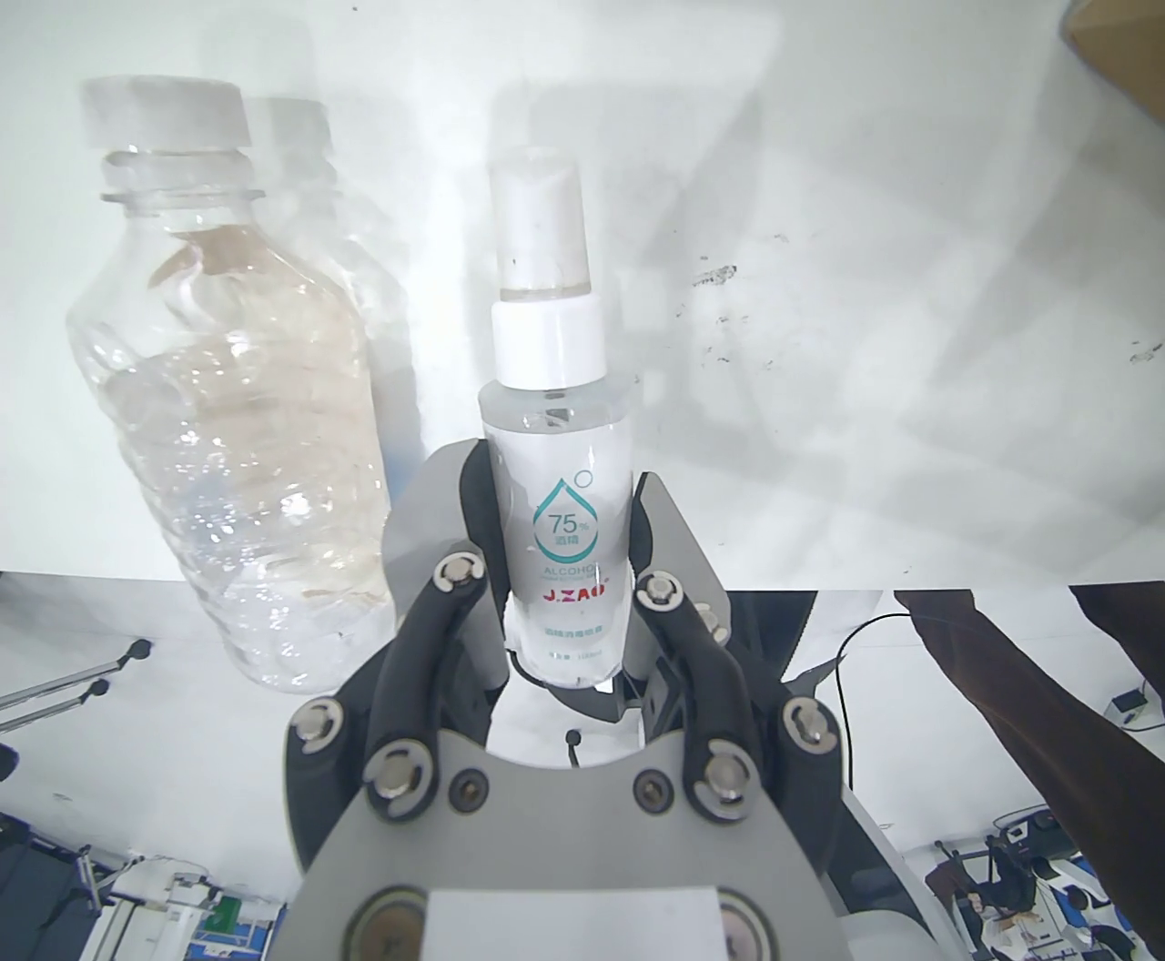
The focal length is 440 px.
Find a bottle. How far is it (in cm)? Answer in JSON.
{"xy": [556, 415], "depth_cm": 10.3}
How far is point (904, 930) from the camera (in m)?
0.295
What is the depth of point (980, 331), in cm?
14.0
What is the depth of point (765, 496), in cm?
18.4
